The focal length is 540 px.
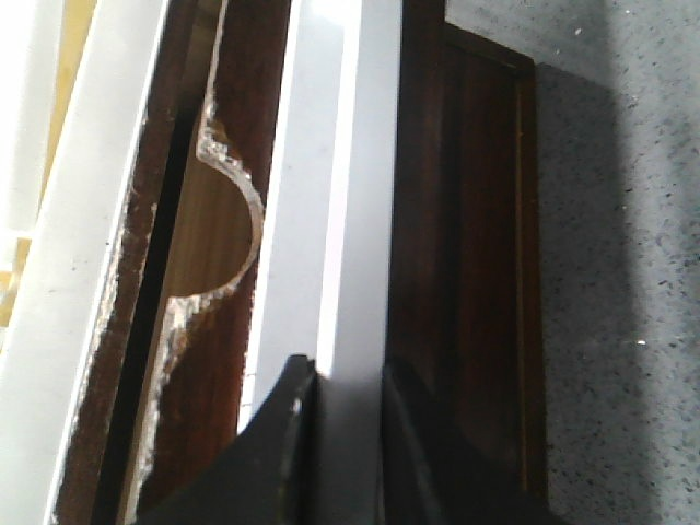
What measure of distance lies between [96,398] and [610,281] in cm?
21.8

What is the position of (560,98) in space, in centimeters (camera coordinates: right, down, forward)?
(11.7, -7.9, 30.2)

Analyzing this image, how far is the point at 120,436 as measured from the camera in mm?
192

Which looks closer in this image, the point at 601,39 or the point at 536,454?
the point at 536,454

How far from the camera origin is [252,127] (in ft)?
0.511

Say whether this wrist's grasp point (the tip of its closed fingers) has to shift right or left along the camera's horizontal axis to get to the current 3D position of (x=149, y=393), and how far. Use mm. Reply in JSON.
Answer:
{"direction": "left", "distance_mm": 44}

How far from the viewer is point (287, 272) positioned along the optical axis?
0.139m

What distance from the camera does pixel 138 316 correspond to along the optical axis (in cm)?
20.5

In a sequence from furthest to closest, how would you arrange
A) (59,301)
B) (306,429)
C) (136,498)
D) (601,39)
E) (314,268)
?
(601,39) → (59,301) → (314,268) → (136,498) → (306,429)

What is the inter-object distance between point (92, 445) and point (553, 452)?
0.198m

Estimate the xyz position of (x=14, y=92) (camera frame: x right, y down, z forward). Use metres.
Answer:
(-0.134, -0.059, 0.217)

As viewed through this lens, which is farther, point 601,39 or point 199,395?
point 601,39

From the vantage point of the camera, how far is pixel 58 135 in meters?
0.220

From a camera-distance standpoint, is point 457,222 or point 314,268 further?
point 457,222

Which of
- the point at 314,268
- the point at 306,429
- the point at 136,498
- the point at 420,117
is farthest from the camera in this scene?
the point at 420,117

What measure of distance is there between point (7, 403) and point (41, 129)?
0.104m

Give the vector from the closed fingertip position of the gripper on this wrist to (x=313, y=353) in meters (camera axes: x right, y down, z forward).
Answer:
(-0.009, -0.006, 0.014)

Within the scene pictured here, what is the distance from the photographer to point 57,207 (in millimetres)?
207

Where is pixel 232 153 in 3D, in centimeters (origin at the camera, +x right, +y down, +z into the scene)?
(-3.3, -2.4, 15.1)

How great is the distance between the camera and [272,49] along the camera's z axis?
0.540 ft

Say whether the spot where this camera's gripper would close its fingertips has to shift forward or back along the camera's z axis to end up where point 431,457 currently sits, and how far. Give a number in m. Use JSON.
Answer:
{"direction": "back", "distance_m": 0.041}

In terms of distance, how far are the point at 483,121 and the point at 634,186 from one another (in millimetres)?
90

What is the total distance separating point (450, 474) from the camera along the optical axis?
0.072 metres

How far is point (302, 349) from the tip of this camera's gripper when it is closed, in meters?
0.020

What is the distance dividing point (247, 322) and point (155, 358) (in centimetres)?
2.2

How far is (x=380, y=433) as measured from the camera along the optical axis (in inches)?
4.06

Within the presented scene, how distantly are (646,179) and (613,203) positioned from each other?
0.019 m
